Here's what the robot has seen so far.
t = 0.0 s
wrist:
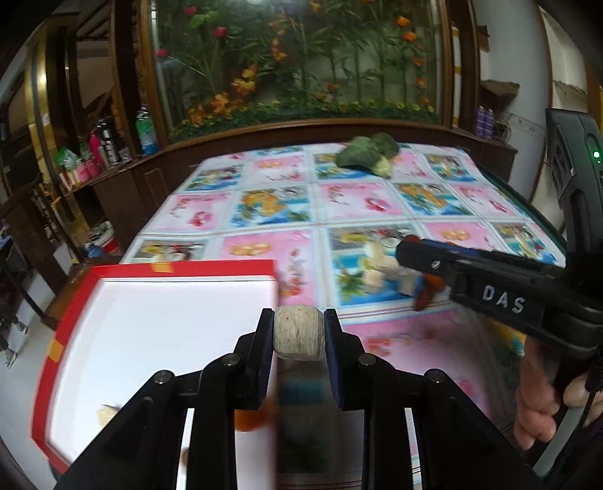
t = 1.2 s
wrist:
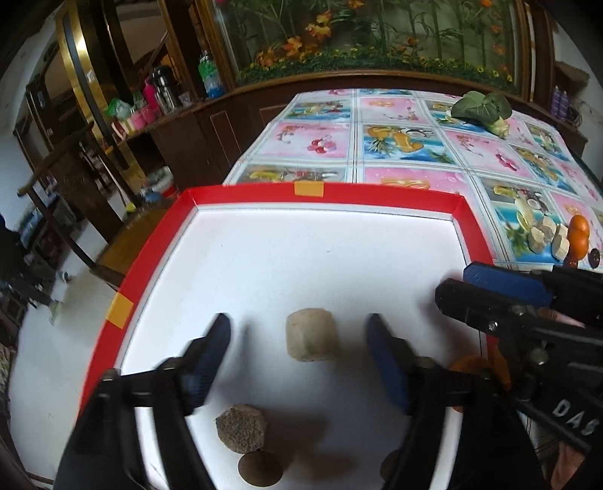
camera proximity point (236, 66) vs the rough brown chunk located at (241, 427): The rough brown chunk located at (241, 427).
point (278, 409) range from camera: 0.103 meters.
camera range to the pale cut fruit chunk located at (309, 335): 0.104 meters.
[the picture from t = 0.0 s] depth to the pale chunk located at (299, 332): 0.108 meters.
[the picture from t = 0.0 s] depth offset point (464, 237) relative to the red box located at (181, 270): 0.036 meters.
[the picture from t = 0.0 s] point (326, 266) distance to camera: 0.250 meters.
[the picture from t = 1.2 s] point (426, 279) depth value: 0.138 meters.
